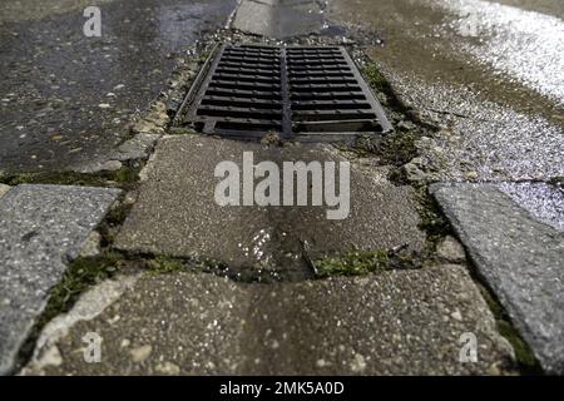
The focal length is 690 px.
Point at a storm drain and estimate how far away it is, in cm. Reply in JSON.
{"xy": [283, 95], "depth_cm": 141.3}
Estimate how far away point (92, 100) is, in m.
1.363
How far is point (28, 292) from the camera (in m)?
0.857
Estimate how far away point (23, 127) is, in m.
1.254
